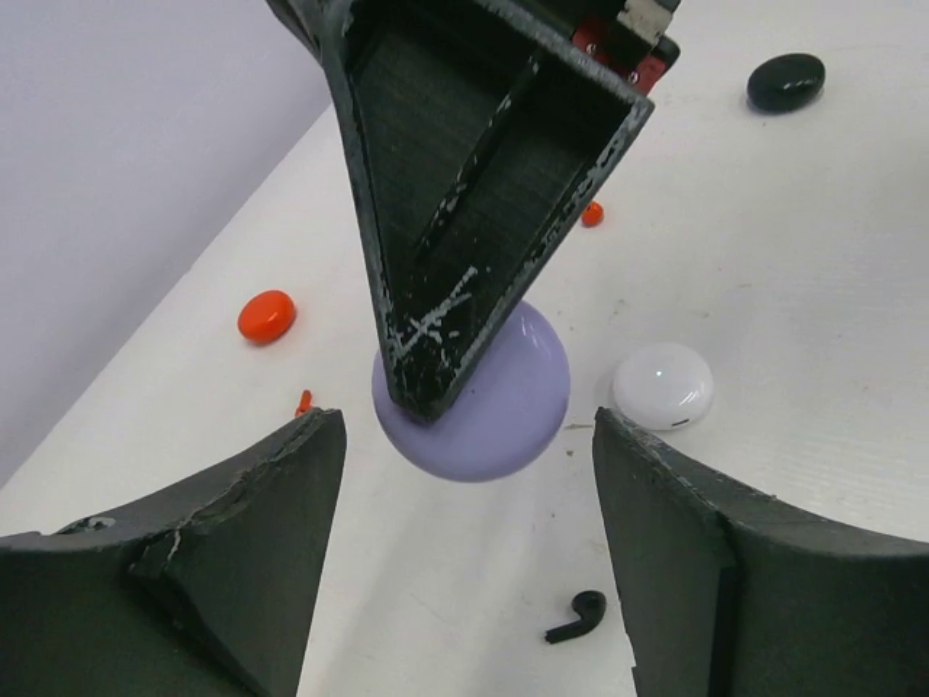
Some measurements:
<question>How wide is the white earbud near (662, 385), so I know how far to open the claw, in cm? Roughly is fine.</question>
<answer>5 centimetres</answer>
<question>Depth-wise, which is further back, the black earbud near (588, 603) or the white earbud near (662, 385)?</question>
<answer>the white earbud</answer>
